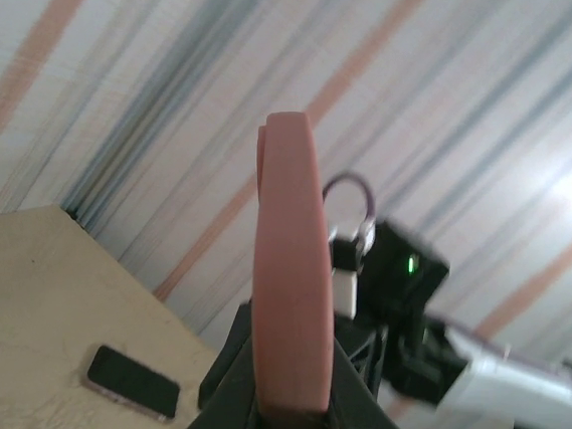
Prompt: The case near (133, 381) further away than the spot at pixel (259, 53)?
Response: nope

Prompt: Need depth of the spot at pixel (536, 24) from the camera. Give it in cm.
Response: 66.5

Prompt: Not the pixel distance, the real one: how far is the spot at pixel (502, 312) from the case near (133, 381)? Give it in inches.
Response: 26.2

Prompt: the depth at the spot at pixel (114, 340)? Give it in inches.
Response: 24.8

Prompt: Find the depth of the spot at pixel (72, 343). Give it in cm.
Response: 57.2

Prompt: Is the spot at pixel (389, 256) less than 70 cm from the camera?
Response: yep

